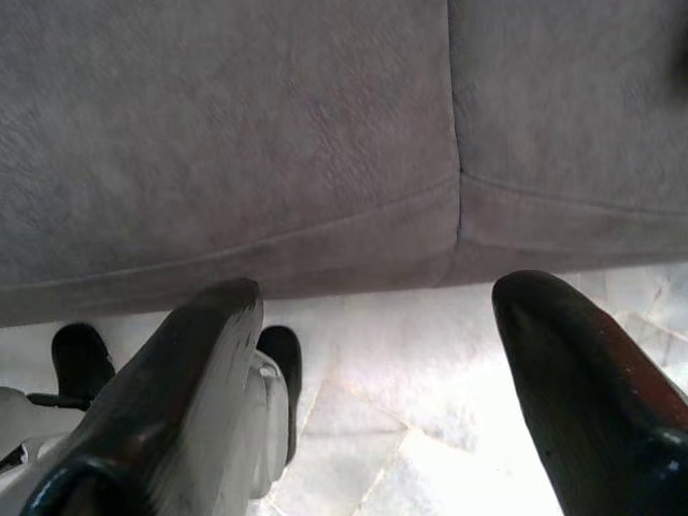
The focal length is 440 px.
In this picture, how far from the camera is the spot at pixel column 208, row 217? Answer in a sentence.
The spot at pixel column 208, row 217 sits about 24.7 cm away.
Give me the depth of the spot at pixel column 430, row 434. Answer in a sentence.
It's about 61.2 cm away.
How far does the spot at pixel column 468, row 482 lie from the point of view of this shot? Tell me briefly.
Looks like 60.7 cm.
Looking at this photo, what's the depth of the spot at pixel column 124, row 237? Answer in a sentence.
The depth is 24.9 cm.
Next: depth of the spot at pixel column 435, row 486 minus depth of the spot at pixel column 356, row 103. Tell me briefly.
Around 37.3 cm, I think.
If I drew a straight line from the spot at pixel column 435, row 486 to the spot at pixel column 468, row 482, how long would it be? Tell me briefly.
About 4.6 cm apart.
